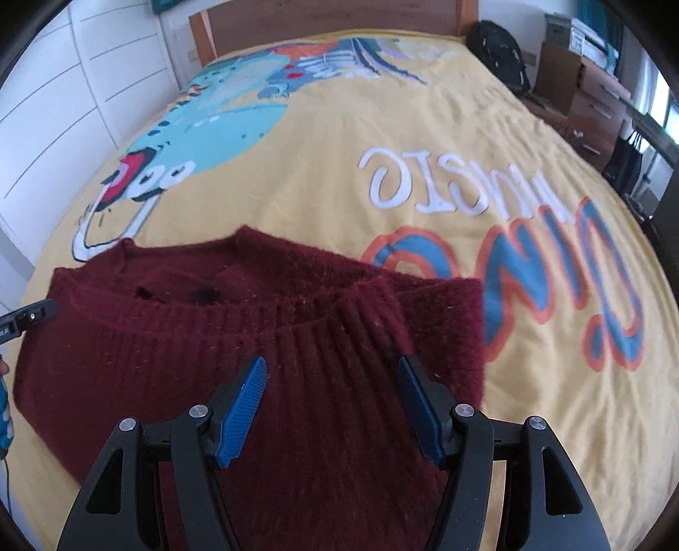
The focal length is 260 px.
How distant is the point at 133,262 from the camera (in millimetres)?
217

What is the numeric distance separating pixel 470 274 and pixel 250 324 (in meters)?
0.167

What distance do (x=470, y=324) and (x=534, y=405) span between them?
80 millimetres

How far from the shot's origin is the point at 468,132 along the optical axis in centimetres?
32.7

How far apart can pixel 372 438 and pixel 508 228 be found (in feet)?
0.722

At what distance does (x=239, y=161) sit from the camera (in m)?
0.313

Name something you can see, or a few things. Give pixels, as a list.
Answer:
- black backpack (496, 46)
- wooden headboard (331, 16)

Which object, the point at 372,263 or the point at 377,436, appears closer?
the point at 377,436

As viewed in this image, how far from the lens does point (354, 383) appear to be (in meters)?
0.127

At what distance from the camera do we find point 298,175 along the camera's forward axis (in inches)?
10.81

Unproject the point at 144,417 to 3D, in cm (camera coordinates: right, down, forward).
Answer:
(-11.9, 7.9, 11.7)

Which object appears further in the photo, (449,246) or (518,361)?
(449,246)

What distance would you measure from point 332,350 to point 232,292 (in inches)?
3.43

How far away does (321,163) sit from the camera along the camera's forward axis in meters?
0.284

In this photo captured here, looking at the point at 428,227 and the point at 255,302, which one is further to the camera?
the point at 428,227

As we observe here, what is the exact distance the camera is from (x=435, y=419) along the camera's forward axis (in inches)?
2.80

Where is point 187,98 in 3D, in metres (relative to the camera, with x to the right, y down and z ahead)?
(-0.541, -0.708, 0.656)

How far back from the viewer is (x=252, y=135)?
358mm
